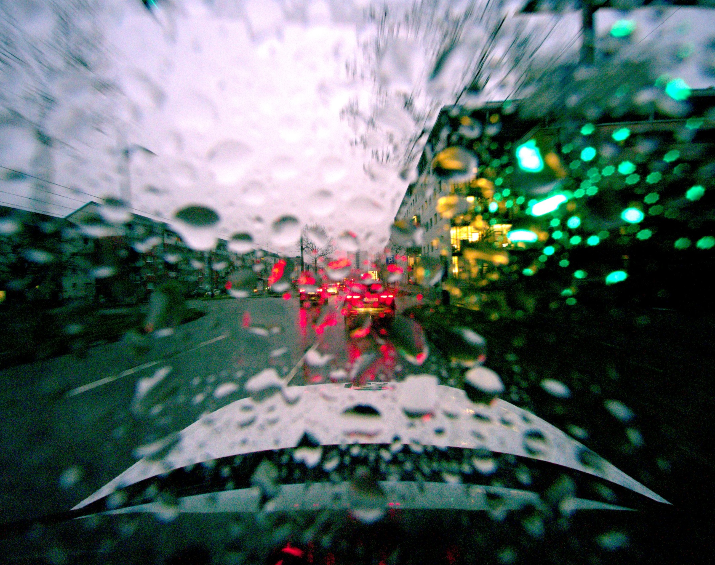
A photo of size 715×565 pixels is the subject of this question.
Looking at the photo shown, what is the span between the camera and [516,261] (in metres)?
31.4

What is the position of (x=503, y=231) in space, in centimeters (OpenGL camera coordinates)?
(1654, 579, -3148)

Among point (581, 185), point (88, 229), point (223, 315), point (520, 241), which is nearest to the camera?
point (581, 185)

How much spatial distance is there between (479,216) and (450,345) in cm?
326

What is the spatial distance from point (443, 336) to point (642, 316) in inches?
260

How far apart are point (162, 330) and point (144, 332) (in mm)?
743

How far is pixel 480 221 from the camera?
265 inches

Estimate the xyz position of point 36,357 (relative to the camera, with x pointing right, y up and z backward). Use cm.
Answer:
(-703, -163, -577)

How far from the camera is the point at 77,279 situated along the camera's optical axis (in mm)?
44827

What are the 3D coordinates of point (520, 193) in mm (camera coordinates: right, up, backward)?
(2449, 1336, -4155)

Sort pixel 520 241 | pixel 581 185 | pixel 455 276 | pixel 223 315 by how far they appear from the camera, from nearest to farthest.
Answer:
pixel 581 185
pixel 223 315
pixel 520 241
pixel 455 276

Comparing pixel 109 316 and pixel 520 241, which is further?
pixel 520 241

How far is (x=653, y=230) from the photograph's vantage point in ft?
102

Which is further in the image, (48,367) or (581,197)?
(48,367)

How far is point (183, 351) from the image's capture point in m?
6.31

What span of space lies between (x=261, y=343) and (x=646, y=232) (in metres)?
43.7

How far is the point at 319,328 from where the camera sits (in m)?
8.87

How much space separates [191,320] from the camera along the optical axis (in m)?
11.7

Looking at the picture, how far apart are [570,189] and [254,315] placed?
43.1 ft

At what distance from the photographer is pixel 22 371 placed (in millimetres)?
5179

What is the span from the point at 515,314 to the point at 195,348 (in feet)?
33.6

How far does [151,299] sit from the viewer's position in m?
40.2

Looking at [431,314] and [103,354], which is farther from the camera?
[431,314]
